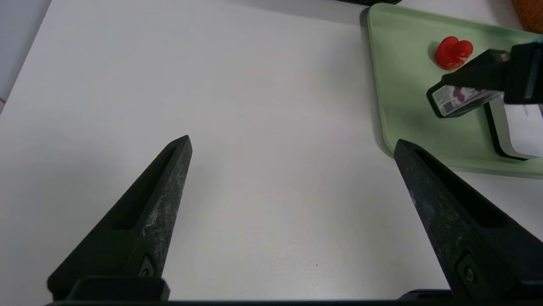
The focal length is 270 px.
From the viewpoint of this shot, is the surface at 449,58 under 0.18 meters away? No.
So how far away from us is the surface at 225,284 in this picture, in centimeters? 25.8 centimeters.
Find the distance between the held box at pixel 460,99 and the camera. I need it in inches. 12.0 inches.
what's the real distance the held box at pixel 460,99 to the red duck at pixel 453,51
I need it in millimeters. 137 millimeters.
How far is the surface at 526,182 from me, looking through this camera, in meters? 0.369 meters.
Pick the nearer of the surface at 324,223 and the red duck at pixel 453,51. The surface at 324,223.
